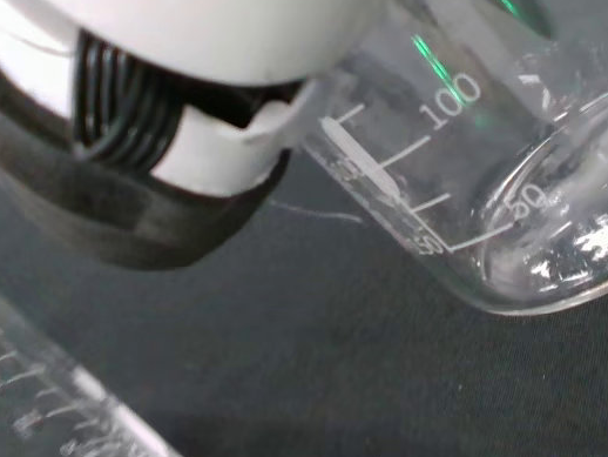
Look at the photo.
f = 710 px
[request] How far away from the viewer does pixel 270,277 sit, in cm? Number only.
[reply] 28.3
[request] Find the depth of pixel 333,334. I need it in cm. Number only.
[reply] 24.3
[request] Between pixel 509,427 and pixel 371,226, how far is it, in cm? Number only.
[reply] 10.8
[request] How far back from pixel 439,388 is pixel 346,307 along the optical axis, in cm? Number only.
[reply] 4.4
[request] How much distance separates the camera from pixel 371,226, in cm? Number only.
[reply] 27.6
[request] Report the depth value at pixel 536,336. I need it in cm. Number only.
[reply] 20.3
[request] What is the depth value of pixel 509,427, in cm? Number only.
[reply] 18.6
